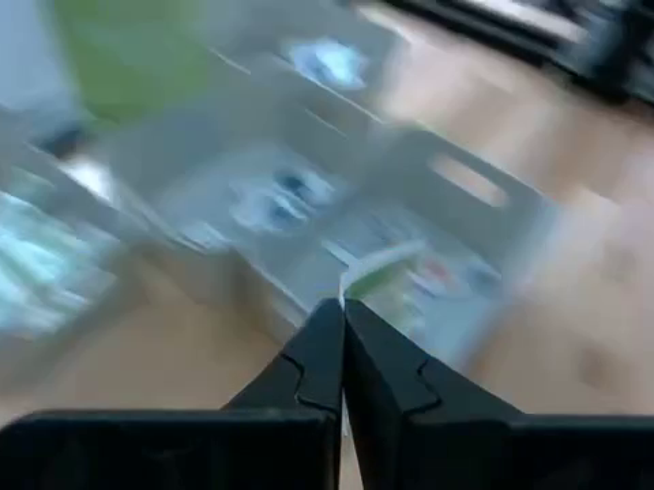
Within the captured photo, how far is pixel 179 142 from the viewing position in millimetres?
367

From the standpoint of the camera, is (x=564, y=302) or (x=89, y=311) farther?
(x=564, y=302)

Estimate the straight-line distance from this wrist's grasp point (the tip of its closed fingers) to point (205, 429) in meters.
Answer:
0.077

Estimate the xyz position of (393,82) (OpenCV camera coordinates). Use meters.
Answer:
(0.081, -0.203, 0.558)

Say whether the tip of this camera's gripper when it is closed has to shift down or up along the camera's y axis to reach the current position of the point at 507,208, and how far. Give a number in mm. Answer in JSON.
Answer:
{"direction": "up", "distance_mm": 48}

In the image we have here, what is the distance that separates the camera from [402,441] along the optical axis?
2.41 inches

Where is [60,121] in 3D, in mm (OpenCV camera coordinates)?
(-258, -120, 410)

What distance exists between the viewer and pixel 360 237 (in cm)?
37.8

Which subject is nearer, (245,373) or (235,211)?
(245,373)

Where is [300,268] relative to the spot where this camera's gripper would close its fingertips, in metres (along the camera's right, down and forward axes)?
(-0.024, -0.001, 0.244)

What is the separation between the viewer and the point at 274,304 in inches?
10.60

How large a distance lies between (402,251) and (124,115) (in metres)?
0.248

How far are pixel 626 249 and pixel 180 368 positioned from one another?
40.5cm

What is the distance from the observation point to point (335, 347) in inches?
3.10

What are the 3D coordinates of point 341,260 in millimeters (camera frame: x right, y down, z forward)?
(11, 13, 365)

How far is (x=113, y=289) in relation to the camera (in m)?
0.284

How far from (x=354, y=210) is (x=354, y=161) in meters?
0.044

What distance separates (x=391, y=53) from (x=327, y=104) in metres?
0.112

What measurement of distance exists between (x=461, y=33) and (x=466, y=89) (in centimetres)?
15.1

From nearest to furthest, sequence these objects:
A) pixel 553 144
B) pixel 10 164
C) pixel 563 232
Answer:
pixel 10 164 < pixel 563 232 < pixel 553 144

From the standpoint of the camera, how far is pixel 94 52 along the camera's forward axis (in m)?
0.288

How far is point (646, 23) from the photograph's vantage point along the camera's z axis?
53.5cm

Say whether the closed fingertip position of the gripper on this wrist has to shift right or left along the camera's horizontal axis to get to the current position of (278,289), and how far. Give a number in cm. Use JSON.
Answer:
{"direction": "left", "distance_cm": 3.1}

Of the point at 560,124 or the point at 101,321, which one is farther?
the point at 560,124

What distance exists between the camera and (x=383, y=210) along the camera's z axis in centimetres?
40.3

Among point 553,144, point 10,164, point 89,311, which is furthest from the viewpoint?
point 553,144

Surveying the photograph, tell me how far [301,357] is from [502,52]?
68.9cm
